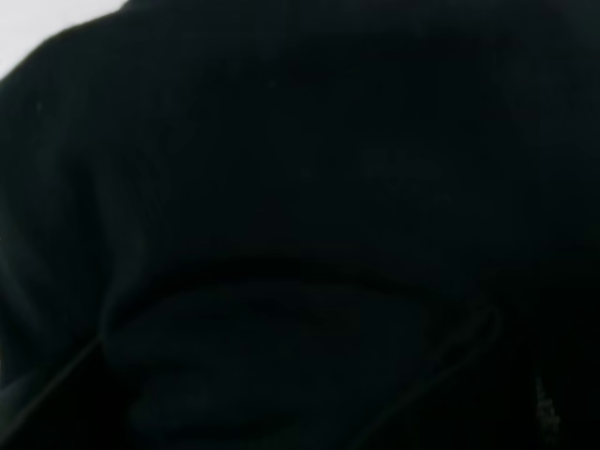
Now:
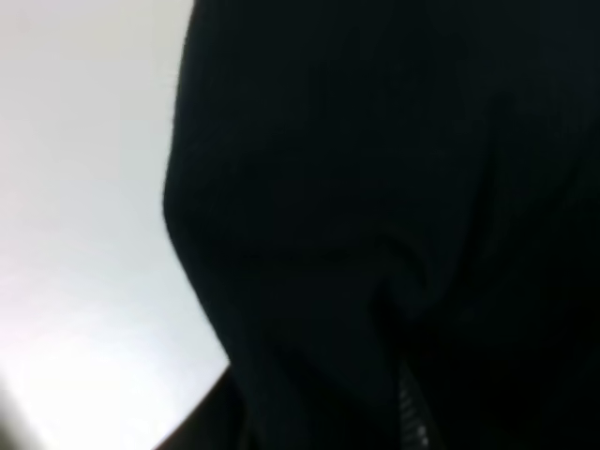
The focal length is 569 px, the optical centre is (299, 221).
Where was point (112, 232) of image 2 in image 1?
out of view
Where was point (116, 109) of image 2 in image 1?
out of view
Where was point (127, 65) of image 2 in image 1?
out of view
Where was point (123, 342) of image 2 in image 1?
out of view
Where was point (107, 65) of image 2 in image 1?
out of view
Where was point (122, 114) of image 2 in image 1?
out of view
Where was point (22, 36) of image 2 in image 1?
out of view
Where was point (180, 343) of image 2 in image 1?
out of view
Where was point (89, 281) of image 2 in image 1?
out of view
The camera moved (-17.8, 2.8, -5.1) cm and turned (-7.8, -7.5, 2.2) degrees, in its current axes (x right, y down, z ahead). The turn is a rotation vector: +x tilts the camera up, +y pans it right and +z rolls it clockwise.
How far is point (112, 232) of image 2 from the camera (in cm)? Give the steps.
In image 1: out of view, so can't triangulate
Depth by eye ≈ 19.3 cm
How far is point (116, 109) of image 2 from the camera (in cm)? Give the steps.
In image 1: out of view, so can't triangulate
Depth by eye ≈ 20.0 cm
